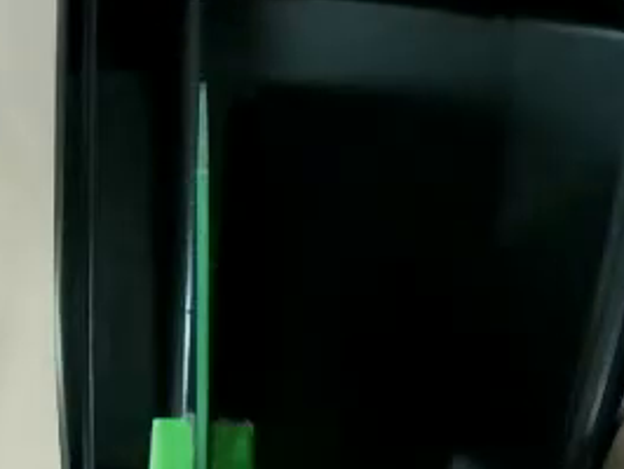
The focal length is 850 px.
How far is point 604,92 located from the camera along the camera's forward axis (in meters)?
0.13

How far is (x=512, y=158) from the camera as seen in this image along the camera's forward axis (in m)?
0.14

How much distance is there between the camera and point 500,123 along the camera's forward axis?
0.14 metres

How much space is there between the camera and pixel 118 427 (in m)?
0.21

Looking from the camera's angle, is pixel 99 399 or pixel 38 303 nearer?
pixel 99 399

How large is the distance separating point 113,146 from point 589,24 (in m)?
0.11

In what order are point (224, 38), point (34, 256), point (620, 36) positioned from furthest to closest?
point (34, 256)
point (224, 38)
point (620, 36)

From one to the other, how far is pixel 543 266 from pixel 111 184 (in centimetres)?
10.3

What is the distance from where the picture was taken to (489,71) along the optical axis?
0.14 metres

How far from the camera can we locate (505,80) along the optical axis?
138 mm

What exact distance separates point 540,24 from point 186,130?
0.10 m

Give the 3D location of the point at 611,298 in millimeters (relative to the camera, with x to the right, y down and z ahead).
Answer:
(39, 8, 104)

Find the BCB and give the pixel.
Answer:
[198,247]

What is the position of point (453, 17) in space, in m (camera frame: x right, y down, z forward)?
(0.025, -0.038, 0.142)

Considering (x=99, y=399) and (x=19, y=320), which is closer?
(x=99, y=399)

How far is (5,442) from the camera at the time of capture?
0.31m

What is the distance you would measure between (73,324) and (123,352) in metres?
0.01

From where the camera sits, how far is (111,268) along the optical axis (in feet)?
0.65
